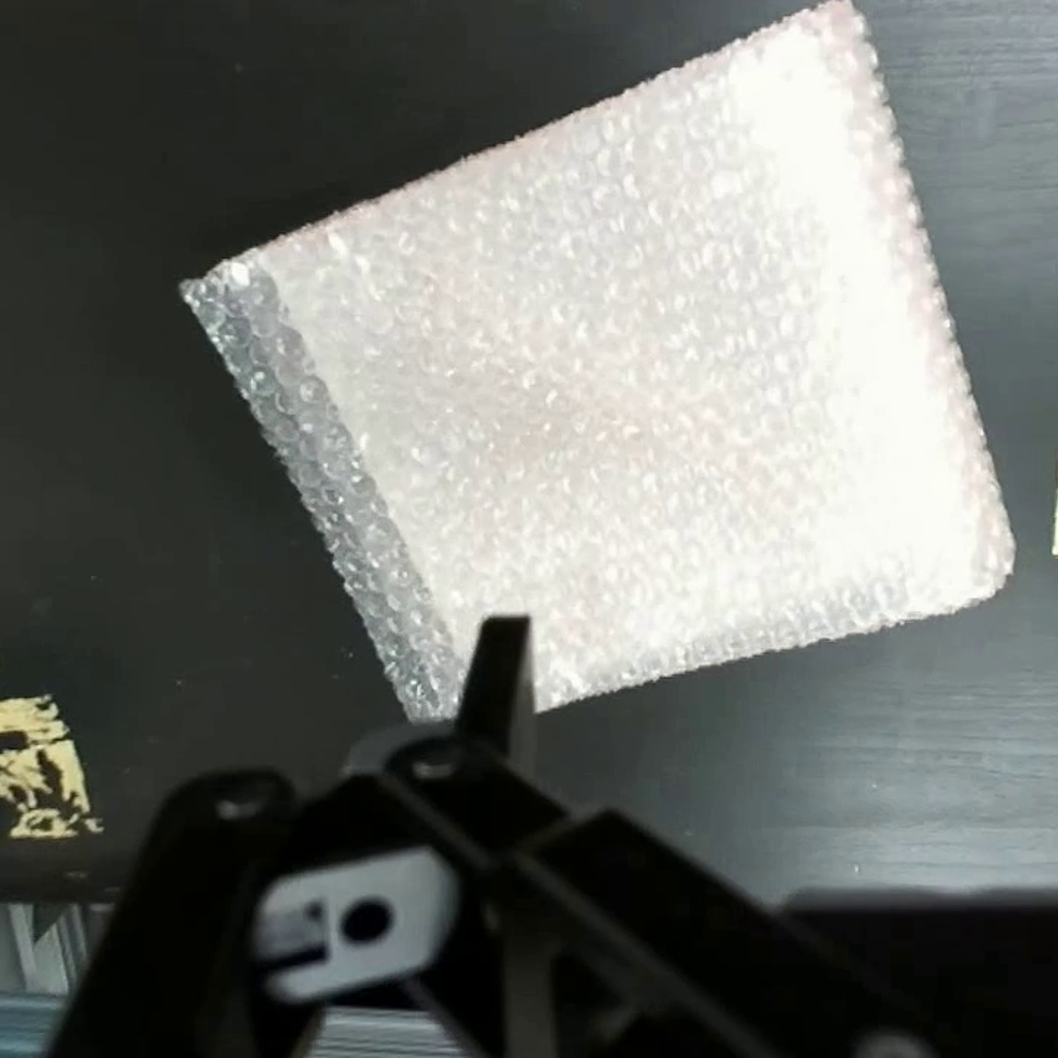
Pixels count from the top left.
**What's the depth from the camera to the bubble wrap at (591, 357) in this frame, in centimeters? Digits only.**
41.4

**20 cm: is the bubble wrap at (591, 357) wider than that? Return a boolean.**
true

